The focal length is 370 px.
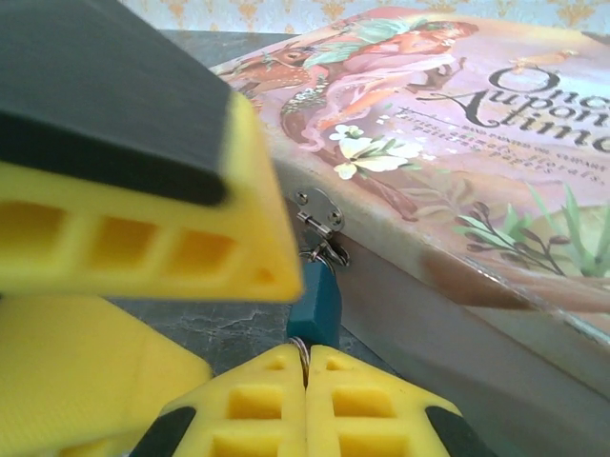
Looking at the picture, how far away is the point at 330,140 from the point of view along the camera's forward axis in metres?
0.138

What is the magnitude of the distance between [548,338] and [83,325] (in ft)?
0.359

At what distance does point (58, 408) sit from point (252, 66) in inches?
6.92

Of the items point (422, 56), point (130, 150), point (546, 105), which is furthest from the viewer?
point (422, 56)

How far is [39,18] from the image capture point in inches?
1.73

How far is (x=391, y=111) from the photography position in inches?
5.86

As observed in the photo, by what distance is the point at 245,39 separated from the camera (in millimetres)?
526

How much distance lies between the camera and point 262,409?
7.3 centimetres

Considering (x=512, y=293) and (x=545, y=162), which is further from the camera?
(x=545, y=162)

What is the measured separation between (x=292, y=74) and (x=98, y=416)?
0.531 ft

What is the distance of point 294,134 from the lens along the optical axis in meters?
0.144

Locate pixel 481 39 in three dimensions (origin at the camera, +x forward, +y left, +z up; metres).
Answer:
(0.195, -0.092, 0.099)

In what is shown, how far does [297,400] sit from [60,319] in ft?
0.209

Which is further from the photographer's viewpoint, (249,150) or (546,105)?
(546,105)

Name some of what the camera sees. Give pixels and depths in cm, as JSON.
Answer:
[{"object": "pink tin", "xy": [419, 143], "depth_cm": 13.0}]

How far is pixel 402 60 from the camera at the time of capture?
0.612ft

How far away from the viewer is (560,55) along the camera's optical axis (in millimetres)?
170

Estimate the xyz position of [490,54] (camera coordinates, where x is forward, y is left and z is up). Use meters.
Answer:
(0.180, -0.088, 0.083)
